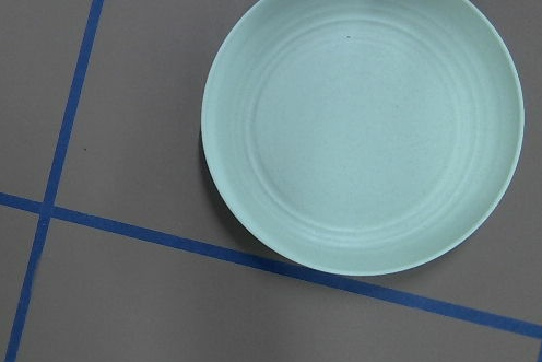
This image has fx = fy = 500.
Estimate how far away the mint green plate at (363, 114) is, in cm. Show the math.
Real size: about 23.0 cm
Edges: (202, 119), (522, 119)
Size in the image = 522 - 202 = 320 px
Distance from the camera = focal length * real size / size in the image = 500 * 23.0 / 320 = 35.9 cm
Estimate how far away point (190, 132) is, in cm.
41.7
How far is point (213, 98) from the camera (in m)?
0.39
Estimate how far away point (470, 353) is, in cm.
38.1
